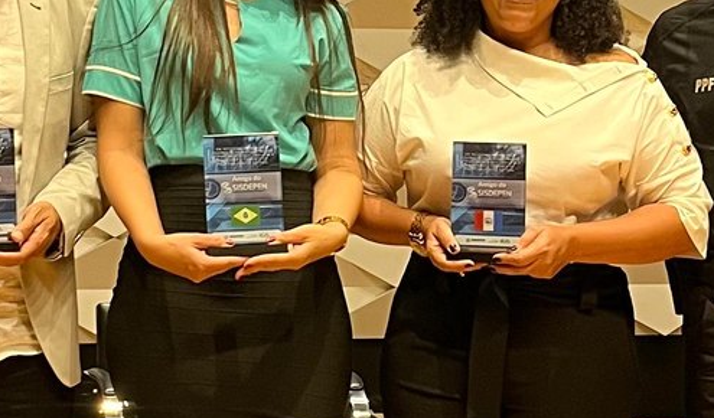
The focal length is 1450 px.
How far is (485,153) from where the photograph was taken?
2285mm

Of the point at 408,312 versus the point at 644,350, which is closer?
the point at 408,312

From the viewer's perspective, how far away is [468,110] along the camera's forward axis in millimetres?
2430

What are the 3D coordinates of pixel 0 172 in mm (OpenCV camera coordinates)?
(-536, -55, 2157)

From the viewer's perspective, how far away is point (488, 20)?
253cm

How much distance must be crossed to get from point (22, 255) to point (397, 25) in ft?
8.85

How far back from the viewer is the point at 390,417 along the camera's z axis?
2448mm

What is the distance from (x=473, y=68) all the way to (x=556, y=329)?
460 mm

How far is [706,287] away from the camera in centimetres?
271

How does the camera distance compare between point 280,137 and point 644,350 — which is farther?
point 644,350

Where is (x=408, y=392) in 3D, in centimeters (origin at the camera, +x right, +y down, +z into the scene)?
(8, 30, 242)

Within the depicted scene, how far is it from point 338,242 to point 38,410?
21.8 inches

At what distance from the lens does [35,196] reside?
2.33 m

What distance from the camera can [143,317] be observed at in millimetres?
2331

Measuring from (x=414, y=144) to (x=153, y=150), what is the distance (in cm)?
44

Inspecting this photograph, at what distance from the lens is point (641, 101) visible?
2.48 m

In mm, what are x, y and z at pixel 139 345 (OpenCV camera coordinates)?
(-351, 220, 2332)

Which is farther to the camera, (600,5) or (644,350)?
(644,350)

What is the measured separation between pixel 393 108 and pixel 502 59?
0.67 ft

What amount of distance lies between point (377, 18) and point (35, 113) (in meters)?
2.48

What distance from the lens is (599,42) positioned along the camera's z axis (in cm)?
250
